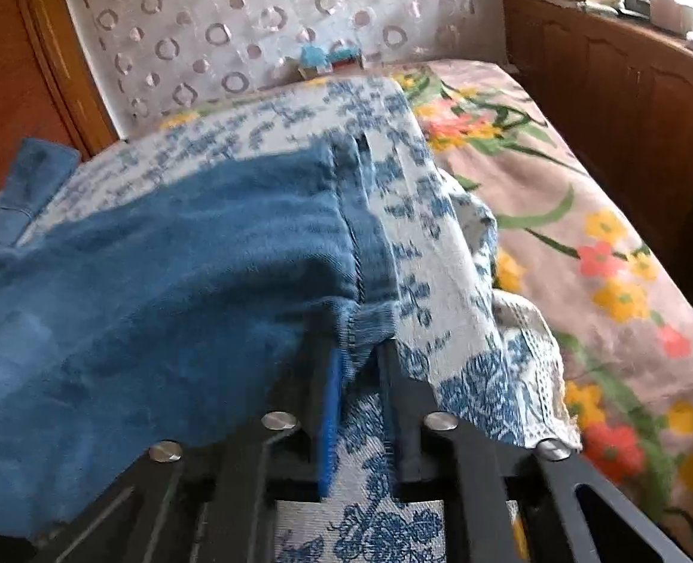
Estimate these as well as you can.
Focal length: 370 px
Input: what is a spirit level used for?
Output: it's used to check whether a surface is level or plumb.
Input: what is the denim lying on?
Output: a white cloth with blue flowers
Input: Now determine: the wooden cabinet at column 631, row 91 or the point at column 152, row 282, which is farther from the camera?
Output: the wooden cabinet
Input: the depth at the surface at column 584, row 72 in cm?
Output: 103.0cm
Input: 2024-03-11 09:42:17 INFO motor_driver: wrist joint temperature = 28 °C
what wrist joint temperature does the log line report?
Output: 28 °c
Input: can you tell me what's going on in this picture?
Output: a black two-fingered gripper is reaching toward the edge of a blue denim garment laid out on a white and blue floral cloth, with a brighter floral fabric off to the right.
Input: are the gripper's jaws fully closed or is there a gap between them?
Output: there's a gap between them
